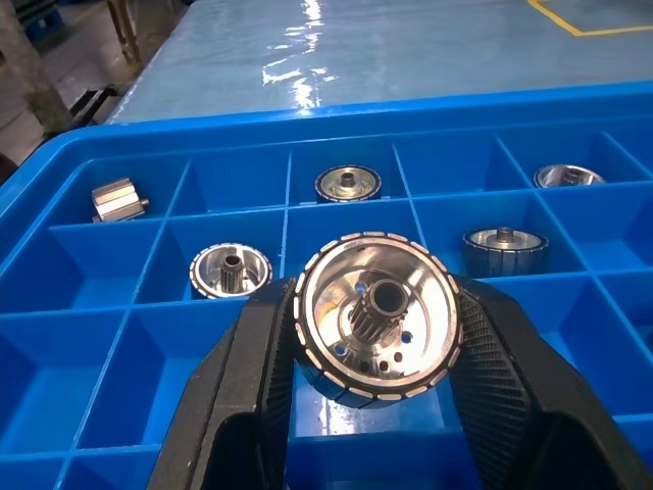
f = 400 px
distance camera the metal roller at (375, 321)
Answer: ~82 mm.
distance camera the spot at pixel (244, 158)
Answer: ~204 mm.
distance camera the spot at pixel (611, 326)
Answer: ~133 mm.
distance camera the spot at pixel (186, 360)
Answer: ~165 mm.
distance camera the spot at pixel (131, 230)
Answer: ~177 mm.
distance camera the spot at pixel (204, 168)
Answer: ~206 mm.
